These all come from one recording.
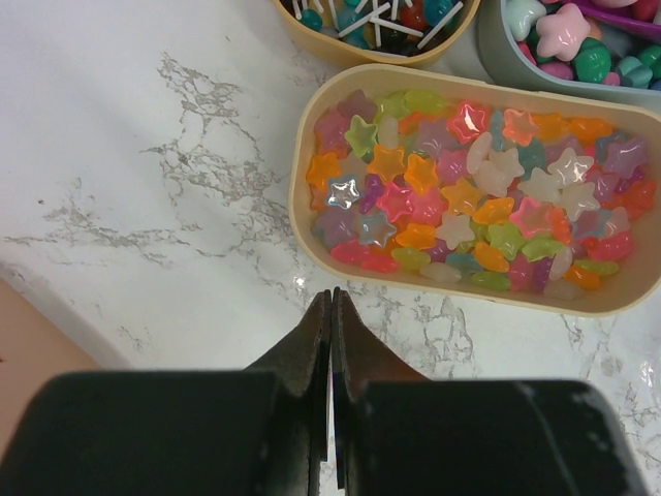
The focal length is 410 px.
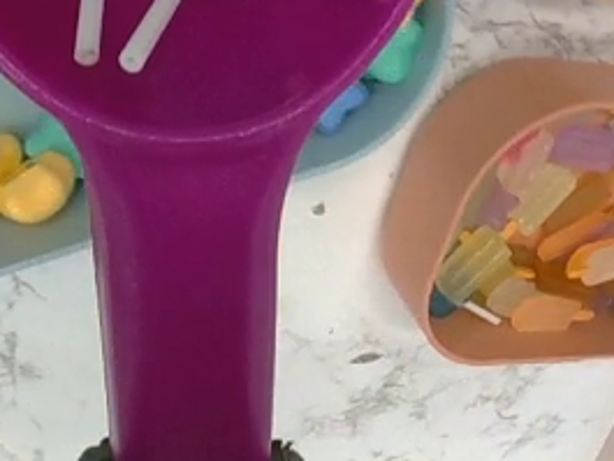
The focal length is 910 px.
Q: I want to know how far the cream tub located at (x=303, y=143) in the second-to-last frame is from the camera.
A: 19.8 centimetres
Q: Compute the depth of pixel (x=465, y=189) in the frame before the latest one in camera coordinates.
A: 21.7 centimetres
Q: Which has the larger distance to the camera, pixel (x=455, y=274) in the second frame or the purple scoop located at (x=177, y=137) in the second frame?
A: pixel (x=455, y=274) in the second frame
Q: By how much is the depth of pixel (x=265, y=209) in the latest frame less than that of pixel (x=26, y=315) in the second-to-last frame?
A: 13.1 centimetres
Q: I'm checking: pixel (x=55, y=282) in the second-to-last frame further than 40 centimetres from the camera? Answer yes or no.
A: no
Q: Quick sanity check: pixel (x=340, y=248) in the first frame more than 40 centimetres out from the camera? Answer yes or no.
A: no
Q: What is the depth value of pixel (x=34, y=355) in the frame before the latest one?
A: 22.3 centimetres
